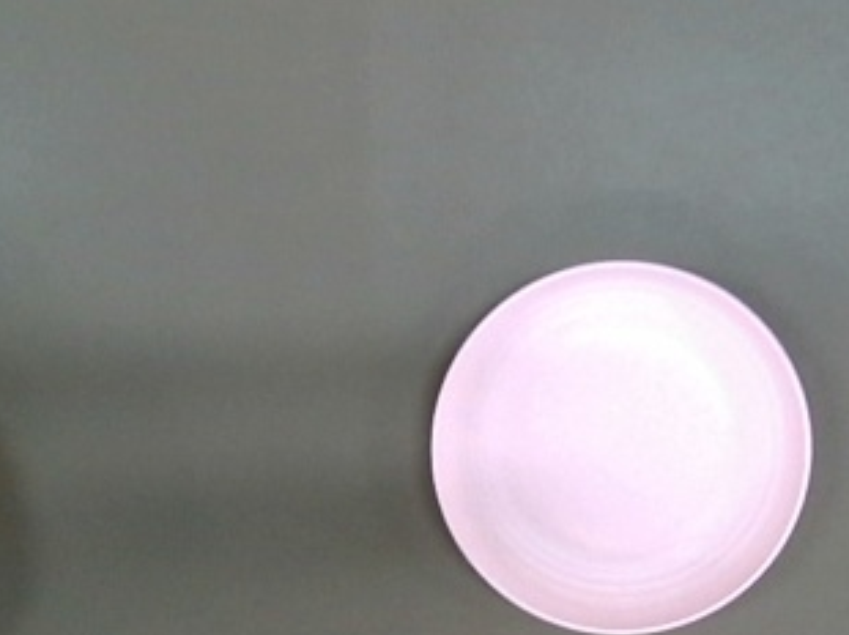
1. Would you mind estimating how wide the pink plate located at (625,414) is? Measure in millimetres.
197 mm
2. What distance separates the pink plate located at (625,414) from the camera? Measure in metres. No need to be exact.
0.57 m
